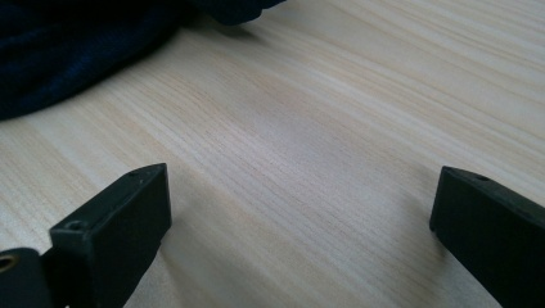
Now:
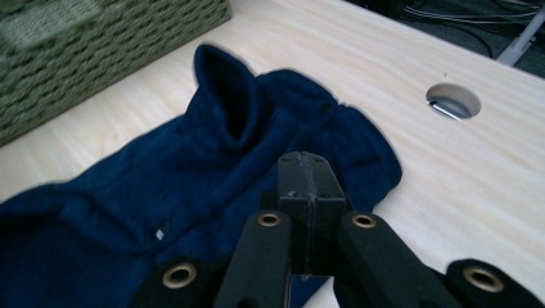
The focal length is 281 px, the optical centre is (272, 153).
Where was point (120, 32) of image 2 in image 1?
out of view
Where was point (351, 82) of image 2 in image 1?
out of view
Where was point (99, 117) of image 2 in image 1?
out of view
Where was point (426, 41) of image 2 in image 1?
out of view
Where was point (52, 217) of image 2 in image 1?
out of view
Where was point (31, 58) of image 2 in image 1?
out of view
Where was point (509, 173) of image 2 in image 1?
out of view
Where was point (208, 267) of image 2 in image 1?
on the gripper
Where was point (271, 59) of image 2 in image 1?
out of view
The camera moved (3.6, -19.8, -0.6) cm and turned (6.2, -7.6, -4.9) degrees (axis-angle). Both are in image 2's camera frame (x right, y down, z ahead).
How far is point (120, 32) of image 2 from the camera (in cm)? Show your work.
Match in image 1: out of view, so can't triangulate
Depth by eye ≈ 29.6 cm
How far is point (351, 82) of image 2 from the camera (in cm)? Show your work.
Match in image 1: out of view, so can't triangulate
Depth by eye ≈ 29.9 cm
